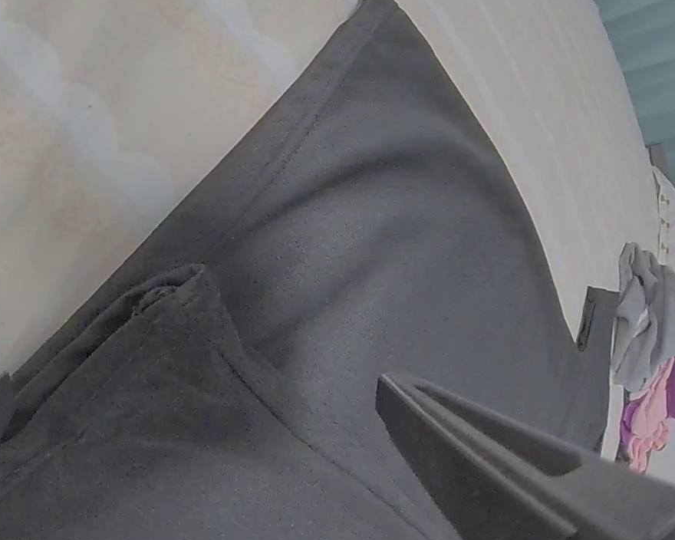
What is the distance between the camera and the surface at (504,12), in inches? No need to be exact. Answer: around 13 in
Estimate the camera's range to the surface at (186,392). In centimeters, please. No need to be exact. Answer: around 12 cm
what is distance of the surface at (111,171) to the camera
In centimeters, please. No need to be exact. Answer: around 10 cm
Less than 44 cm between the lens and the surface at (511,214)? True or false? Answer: true
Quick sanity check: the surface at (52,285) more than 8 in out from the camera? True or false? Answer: false
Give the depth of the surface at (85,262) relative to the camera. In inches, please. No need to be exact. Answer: around 4 in
